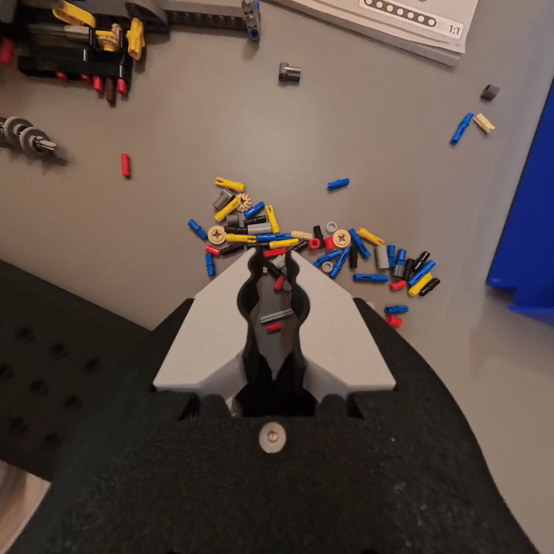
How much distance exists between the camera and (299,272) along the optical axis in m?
0.111

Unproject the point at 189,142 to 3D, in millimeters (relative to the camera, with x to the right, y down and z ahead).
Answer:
(-63, -96, 167)

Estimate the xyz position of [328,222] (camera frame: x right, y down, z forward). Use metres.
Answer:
(0.037, -0.040, 0.169)

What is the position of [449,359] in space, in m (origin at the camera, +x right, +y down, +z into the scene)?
(0.126, 0.060, 0.170)

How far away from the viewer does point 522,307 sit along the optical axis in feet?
0.442

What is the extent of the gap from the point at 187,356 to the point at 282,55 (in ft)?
0.705

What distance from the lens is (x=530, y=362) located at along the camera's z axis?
0.172 meters

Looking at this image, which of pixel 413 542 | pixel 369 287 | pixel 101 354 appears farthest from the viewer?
pixel 369 287

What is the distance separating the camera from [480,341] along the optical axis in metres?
0.171

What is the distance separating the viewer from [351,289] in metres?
0.168

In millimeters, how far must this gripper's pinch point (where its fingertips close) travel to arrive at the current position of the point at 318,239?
32

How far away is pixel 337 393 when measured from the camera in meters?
0.064

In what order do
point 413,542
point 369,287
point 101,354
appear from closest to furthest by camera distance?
point 413,542 → point 101,354 → point 369,287

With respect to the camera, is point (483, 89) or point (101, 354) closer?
point (101, 354)

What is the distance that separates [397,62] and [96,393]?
30.6 cm

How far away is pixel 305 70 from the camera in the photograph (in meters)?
0.172

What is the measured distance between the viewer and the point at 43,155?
0.526 feet

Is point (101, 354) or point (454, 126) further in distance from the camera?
point (454, 126)

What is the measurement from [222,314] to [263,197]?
0.108 meters

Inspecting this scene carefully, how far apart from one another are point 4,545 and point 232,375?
0.803ft

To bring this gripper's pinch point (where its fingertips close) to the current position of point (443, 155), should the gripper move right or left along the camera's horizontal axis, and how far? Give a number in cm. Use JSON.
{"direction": "right", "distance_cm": 12.6}

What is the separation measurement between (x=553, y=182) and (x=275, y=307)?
0.196 meters

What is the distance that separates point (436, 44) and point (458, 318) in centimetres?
20.0

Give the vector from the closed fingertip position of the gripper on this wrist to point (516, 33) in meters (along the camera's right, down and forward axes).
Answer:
(0.185, -0.172, 0.027)

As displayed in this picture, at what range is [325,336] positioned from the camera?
7.8cm

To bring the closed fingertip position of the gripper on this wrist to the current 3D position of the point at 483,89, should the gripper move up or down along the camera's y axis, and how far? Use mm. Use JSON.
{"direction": "up", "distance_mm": 127}

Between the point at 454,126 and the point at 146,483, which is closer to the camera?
the point at 146,483
